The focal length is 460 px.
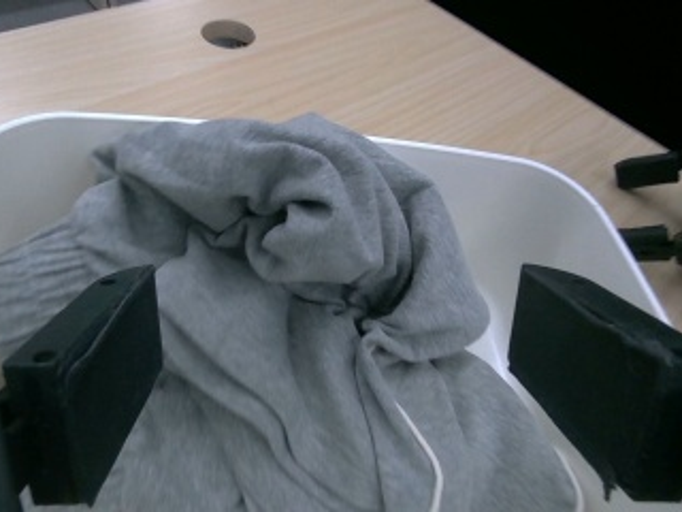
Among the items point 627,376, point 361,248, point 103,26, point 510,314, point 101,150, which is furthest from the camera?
point 103,26

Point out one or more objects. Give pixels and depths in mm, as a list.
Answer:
- white plastic tub (542, 201): 252 mm
- crumpled grey hoodie (297, 321): 196 mm

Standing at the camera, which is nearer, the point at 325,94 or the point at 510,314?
the point at 510,314

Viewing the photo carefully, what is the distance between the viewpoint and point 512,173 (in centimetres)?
24.8

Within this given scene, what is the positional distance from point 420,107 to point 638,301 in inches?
10.47

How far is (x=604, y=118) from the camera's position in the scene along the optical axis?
0.474m

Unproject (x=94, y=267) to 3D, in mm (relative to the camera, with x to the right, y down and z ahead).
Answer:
(-101, 5, 181)

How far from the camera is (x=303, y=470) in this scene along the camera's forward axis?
0.578 ft

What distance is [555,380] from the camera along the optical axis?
0.087 meters

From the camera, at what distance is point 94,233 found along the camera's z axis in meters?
0.181

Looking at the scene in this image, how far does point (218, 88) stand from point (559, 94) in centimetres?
33.9

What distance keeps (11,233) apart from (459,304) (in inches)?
7.80

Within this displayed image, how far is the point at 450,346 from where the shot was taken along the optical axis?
20.2 centimetres

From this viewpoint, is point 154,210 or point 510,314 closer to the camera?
point 154,210

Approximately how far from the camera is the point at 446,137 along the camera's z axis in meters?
0.401

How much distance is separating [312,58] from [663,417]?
0.425m

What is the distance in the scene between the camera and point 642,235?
1.054ft

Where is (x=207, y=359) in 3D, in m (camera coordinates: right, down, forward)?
(-0.052, 0.040, 0.176)
